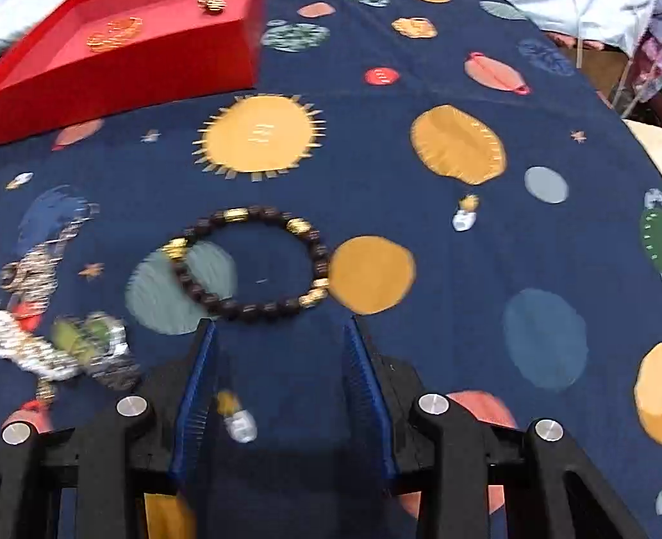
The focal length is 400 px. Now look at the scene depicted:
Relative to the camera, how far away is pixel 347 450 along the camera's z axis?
12.6 centimetres

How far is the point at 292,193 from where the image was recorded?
0.185 metres

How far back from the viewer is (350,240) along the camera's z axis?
0.170 meters

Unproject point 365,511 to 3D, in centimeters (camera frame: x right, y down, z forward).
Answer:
(1.4, 8.1, 11.5)

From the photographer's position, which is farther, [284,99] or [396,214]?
[284,99]

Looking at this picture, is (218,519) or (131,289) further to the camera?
(131,289)

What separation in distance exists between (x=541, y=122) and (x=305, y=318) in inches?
7.24

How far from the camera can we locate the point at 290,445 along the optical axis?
0.419 ft

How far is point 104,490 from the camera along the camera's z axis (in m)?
0.052

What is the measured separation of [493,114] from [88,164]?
0.250m

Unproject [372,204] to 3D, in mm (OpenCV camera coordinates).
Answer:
(19, -29, 180)

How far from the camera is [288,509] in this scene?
0.116 m

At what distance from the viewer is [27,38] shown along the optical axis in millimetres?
255

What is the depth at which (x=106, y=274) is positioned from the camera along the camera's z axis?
166mm

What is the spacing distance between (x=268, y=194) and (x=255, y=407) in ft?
0.328

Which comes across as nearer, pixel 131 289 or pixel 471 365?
pixel 471 365

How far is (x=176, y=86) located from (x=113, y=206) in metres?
0.092

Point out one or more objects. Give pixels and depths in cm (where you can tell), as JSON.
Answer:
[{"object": "dark bead bracelet", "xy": [183, 270]}, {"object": "tray", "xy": [125, 77], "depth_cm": 20.7}]
